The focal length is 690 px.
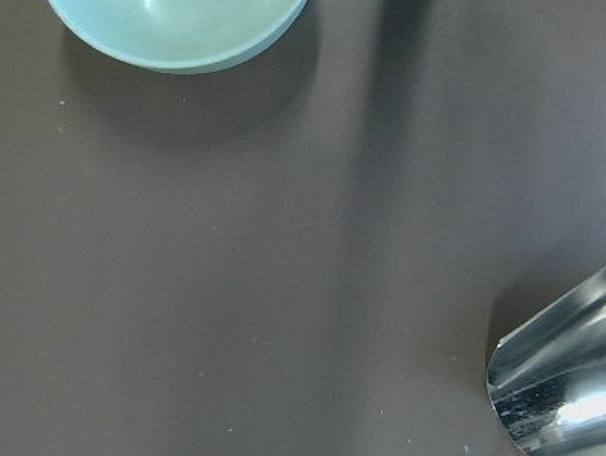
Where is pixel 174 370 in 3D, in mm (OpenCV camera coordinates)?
(-63, 71, 349)

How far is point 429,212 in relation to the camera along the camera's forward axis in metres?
0.342

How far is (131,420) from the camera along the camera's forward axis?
349 mm

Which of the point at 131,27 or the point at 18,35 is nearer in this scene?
the point at 131,27

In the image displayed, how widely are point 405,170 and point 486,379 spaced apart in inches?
4.35

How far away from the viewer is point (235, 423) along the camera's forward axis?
343 mm

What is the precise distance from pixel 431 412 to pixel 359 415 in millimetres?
35

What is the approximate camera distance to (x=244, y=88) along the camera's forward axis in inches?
14.15

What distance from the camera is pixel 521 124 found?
0.341 meters

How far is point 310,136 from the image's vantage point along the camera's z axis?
35.3cm

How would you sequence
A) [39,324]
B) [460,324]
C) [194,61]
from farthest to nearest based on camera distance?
[39,324] > [460,324] > [194,61]

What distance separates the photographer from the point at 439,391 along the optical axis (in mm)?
333

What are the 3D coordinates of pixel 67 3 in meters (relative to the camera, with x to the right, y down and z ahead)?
(-0.108, -0.103, 0.325)

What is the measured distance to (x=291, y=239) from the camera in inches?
13.73

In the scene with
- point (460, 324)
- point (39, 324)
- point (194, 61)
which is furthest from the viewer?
point (39, 324)

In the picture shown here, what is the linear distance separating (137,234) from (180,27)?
0.109 m

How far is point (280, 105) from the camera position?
14.04 inches

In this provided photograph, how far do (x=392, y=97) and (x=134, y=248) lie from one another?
0.498 feet

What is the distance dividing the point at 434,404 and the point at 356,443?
4.2cm

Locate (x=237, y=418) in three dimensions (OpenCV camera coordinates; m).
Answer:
(-0.032, 0.093, 0.343)

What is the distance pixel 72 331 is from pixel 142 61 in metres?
0.141

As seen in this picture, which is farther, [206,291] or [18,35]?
[18,35]

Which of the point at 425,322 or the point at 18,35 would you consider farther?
the point at 18,35
